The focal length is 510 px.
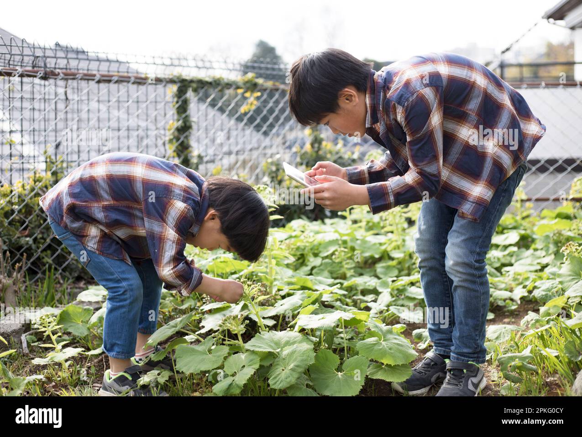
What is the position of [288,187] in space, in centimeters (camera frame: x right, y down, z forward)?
(-2, -28, 457)

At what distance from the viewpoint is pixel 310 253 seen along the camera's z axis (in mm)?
3202

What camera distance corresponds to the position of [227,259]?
7.85ft

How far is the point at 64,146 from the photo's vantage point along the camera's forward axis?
3404 mm

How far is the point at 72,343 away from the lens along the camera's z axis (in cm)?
240

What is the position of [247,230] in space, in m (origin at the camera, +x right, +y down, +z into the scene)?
(-0.15, 0.04, 1.78)

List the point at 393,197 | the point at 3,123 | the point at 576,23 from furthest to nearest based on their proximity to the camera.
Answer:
1. the point at 576,23
2. the point at 3,123
3. the point at 393,197

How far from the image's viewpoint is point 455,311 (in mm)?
1761

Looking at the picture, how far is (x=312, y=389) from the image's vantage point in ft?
5.62

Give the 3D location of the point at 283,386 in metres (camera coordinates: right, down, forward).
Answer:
(-0.02, 0.51, 1.56)

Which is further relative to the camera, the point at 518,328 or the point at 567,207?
the point at 567,207

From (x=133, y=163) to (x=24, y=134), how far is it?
1738 millimetres

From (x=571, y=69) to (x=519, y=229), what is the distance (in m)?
7.45

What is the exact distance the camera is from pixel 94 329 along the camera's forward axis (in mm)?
2400

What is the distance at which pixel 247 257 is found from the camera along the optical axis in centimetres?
186

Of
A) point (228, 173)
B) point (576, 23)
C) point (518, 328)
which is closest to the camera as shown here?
point (518, 328)

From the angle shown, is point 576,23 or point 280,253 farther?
point 576,23

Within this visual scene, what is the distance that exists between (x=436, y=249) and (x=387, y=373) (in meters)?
0.48

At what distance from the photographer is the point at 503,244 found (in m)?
3.46

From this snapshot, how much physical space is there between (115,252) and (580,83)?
5333 mm

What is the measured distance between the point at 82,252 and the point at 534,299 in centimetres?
233

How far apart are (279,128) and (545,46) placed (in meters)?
9.14

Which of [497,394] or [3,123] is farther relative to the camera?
[3,123]
